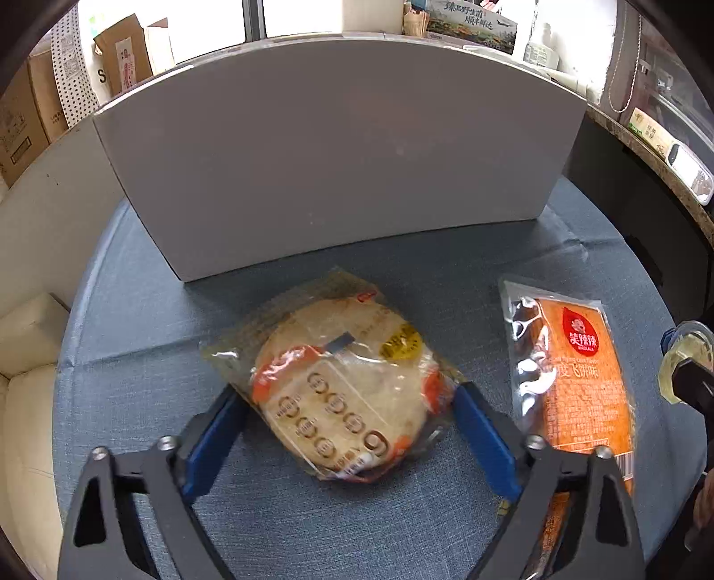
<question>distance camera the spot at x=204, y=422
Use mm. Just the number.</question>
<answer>81</answer>
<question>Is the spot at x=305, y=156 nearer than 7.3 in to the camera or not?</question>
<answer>yep</answer>
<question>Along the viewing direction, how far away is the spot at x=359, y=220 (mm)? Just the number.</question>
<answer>153</answer>
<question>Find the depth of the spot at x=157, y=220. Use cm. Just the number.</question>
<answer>10.9</answer>
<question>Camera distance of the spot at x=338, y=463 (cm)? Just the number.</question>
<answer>8.4</answer>
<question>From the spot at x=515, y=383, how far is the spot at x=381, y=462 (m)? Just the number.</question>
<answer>0.081</answer>
